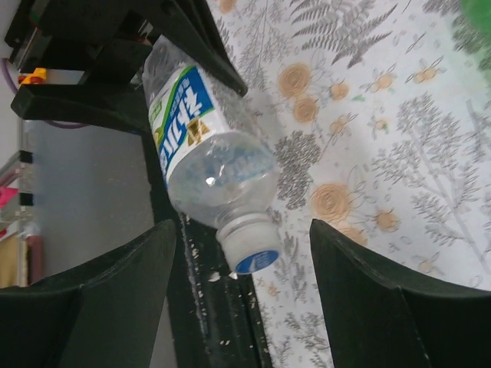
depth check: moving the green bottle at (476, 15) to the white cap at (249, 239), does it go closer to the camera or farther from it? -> Closer.
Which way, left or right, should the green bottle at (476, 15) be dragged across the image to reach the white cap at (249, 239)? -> Left.
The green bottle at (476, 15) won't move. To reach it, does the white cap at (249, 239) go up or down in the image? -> Up.
